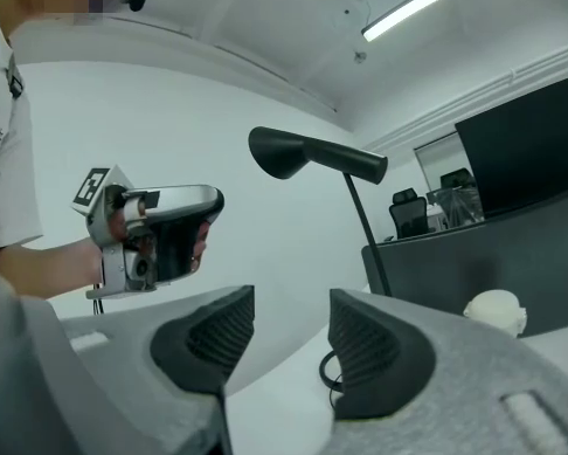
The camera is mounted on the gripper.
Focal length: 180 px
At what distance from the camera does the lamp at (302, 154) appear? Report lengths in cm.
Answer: 34.0 centimeters
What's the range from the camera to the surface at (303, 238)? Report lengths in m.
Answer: 1.605 meters
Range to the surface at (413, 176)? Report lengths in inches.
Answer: 102.9 inches
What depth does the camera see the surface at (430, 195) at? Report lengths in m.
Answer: 2.327 meters
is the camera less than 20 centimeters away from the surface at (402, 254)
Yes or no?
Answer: no
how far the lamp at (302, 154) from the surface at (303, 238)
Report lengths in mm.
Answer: 1296 millimeters
